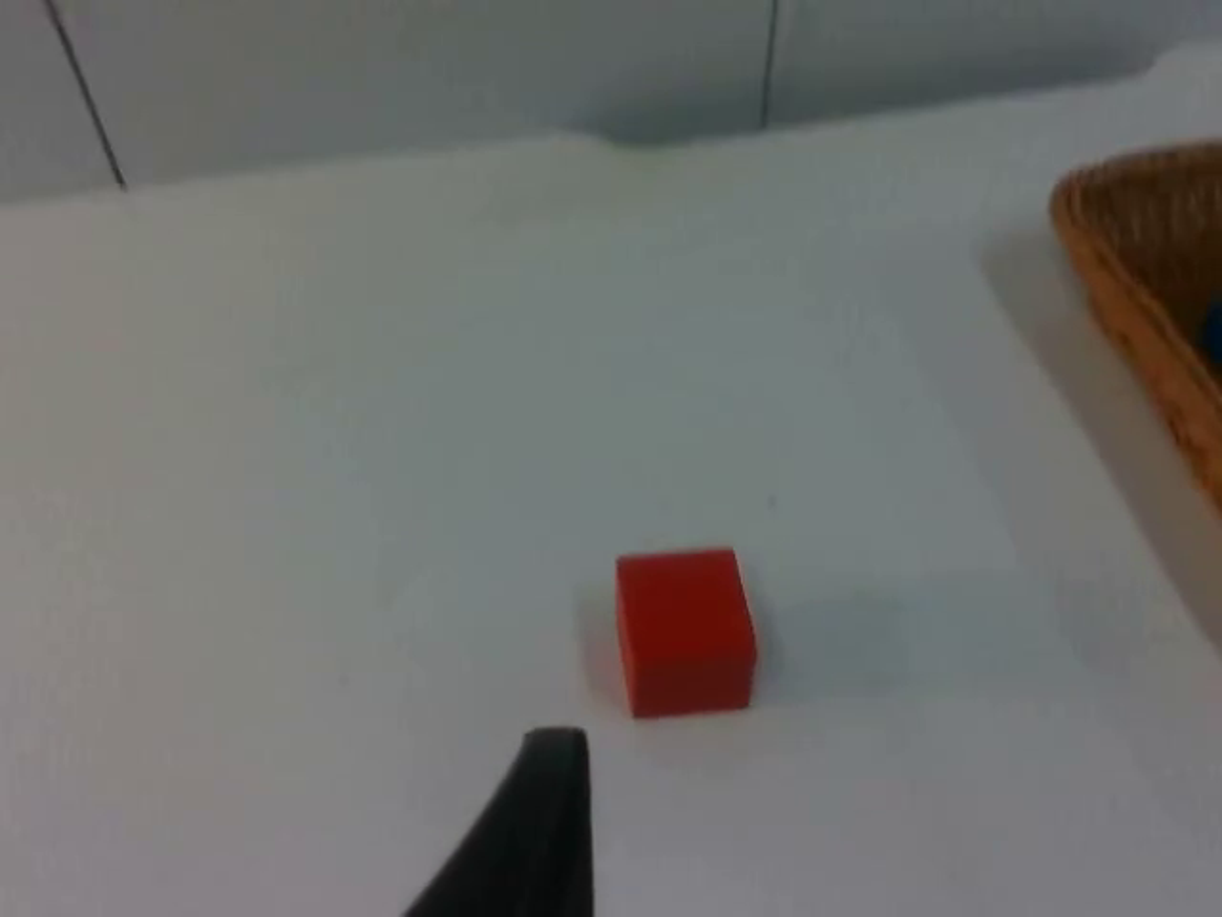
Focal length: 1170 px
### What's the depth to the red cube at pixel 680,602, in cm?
Approximately 45cm.

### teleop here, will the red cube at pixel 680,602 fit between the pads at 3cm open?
No.

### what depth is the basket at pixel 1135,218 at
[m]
Approximately 0.63m.

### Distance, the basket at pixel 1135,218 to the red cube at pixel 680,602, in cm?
Approximately 35cm.

